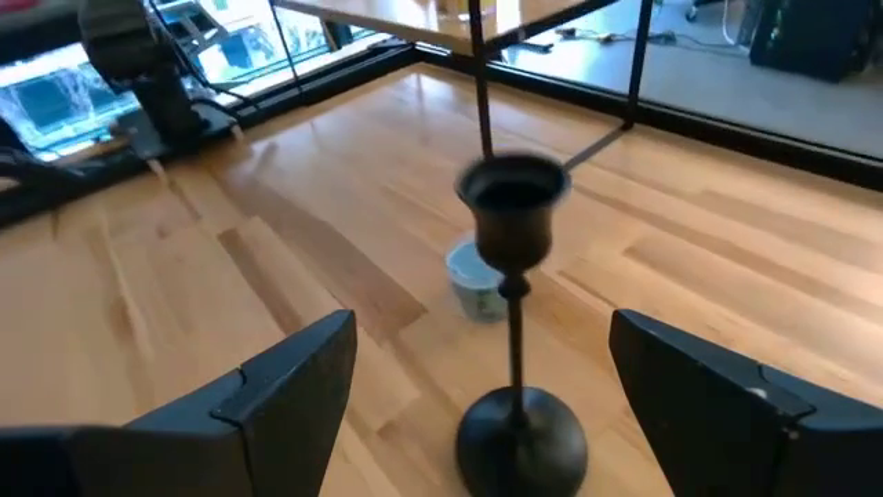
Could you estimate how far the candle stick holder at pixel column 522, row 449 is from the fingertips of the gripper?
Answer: The fingertips are 5.4 inches from the candle stick holder at pixel column 522, row 449.
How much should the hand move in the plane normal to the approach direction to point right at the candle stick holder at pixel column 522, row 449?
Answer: To center the candle stick holder at pixel column 522, row 449 on the tool axis, the gripper moves 1.0 inches right and 4.4 inches down.
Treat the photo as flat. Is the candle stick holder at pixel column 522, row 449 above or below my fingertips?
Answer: The candle stick holder at pixel column 522, row 449 appears below the fingertips in the photo.
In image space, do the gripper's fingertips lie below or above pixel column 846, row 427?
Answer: The gripper's fingertips appear above pixel column 846, row 427 in the photo.
